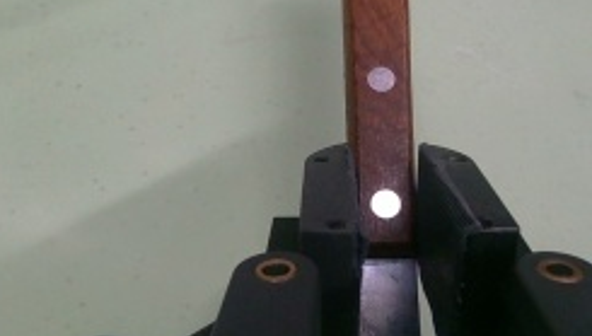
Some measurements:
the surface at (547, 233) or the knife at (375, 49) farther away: The surface at (547, 233)
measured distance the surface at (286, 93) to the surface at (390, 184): 5.3 centimeters
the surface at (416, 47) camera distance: 16.4 centimeters
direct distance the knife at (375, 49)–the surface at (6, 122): 8.0 centimeters
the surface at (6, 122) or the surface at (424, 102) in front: The surface at (6, 122)
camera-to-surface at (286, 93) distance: 14.2 centimeters
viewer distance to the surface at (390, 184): 9.8 centimeters
